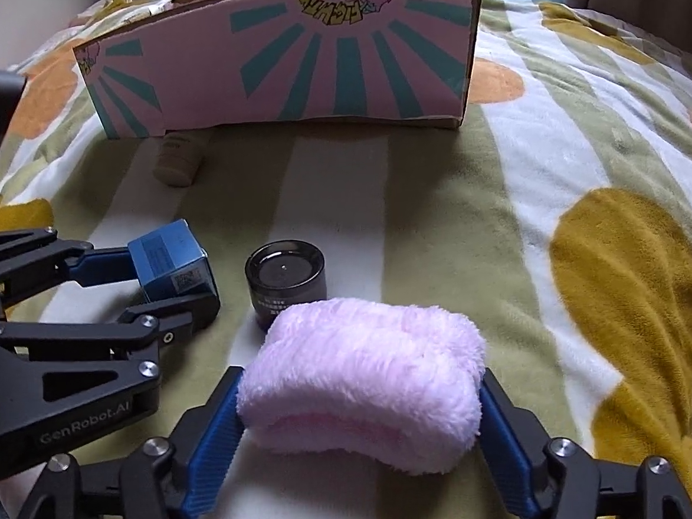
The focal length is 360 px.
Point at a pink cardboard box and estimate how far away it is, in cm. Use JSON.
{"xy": [341, 45], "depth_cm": 18.6}
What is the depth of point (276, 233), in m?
0.199
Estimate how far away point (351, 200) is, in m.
0.206
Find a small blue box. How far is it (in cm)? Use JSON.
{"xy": [171, 263], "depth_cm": 14.6}
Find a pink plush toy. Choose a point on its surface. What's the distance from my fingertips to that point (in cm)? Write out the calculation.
Where the fingertips would meet: at (359, 380), depth ≈ 12.9 cm
Pink plush toy: at (384, 383), depth ≈ 8.7 cm
Forward = object depth − fingertip depth = 8.7 − 12.9 = -4.2 cm
Right of the fingertips ≈ 0.6 cm
Down from the fingertips ≈ -1.1 cm
Total distance = √(forward² + right² + down²) = √((-4.2)² + 0.6² + (-1.1)²) = 4.4 cm
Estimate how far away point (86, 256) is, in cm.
13.8
